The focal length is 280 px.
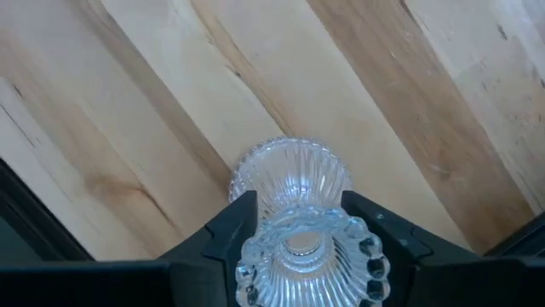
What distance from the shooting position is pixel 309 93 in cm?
15.2

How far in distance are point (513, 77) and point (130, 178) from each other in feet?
0.73

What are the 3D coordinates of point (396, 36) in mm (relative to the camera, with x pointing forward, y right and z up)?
(150, 64, 64)

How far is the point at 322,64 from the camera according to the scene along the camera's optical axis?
150 millimetres

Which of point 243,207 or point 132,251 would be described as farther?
point 132,251

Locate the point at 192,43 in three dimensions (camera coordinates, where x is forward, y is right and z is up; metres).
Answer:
(0.147, -0.046, 0.059)

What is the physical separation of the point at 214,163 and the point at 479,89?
0.15m

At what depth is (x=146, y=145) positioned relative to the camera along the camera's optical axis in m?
0.15

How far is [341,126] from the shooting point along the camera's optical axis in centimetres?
15.4

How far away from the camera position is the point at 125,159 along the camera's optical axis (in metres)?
0.15

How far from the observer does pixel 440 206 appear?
0.527ft

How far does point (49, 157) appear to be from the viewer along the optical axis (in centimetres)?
15.2

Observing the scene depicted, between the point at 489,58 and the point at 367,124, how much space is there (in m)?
0.08

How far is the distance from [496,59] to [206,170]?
0.17 m

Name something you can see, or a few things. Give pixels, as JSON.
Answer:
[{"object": "ribbed clear-glass candle holder", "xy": [294, 213]}]

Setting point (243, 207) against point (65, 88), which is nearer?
point (243, 207)

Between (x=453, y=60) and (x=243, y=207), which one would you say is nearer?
(x=243, y=207)

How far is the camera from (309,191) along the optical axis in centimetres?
14.5
